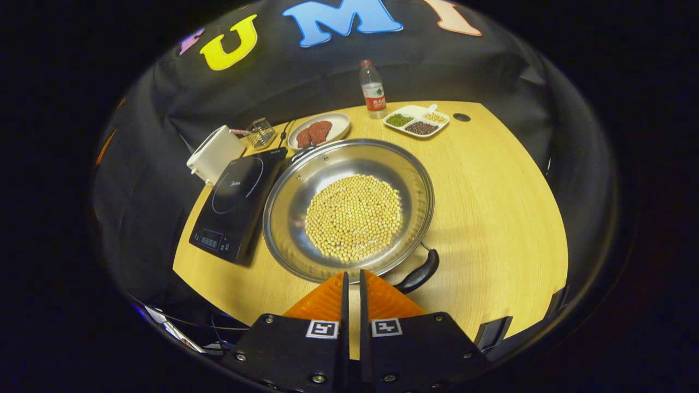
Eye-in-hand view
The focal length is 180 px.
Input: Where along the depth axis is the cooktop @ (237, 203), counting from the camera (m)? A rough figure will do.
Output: 0.34 meters
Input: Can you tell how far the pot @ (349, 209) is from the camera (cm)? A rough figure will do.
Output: 29 centimeters
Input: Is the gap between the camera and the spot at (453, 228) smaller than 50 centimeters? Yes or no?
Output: yes
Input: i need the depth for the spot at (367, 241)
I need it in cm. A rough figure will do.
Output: 25 centimeters
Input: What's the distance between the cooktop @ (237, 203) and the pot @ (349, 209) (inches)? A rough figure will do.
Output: 10 inches
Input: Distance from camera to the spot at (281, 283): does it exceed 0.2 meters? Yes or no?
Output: yes
